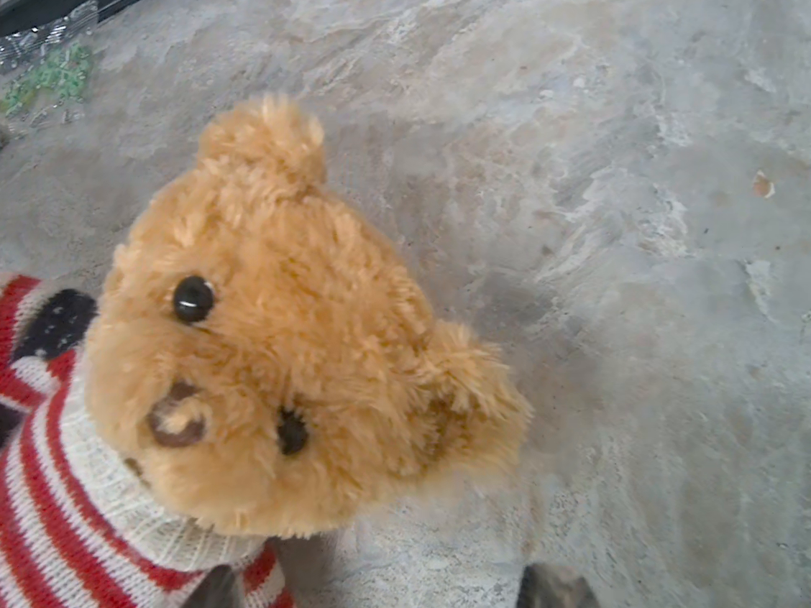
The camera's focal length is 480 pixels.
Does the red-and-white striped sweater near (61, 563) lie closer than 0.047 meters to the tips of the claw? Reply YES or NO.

NO

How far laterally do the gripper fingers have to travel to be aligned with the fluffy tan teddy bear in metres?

left 0.026

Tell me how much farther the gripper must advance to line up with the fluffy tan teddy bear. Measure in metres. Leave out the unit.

0.048

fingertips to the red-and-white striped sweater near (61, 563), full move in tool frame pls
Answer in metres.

left 0.090, down 0.039, forward 0.038

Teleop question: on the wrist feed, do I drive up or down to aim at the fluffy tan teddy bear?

up

